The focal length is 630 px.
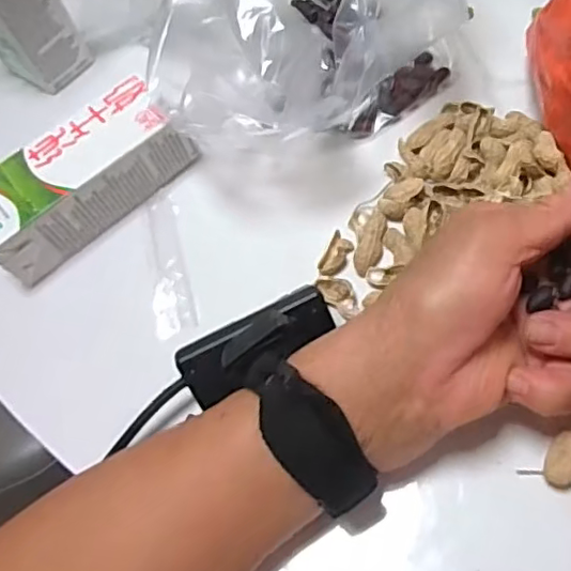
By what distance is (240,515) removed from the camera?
0.785 ft

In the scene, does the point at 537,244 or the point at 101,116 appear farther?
the point at 101,116

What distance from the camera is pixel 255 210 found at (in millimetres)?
359

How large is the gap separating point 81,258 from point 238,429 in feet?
0.530

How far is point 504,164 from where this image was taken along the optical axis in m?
0.313

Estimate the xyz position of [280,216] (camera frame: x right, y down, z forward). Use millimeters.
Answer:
(-1, -40, 356)

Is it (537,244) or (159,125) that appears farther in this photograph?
(159,125)

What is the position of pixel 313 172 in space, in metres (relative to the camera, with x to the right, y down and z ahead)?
(0.018, -0.067, 0.363)

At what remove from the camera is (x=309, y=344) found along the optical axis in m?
0.253

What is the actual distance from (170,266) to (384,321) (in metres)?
0.151

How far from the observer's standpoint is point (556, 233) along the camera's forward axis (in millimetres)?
232

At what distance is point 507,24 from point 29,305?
0.334 meters

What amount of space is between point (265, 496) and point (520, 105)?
25.7cm

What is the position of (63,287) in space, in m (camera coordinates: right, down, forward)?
(-0.115, -0.002, 0.356)

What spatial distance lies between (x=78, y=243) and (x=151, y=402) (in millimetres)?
113

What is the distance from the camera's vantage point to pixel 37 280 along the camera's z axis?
358 millimetres

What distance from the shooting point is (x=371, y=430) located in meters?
0.240

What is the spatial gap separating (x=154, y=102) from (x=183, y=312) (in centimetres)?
11.6

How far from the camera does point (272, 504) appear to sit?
9.53 inches

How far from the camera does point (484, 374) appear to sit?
0.774ft
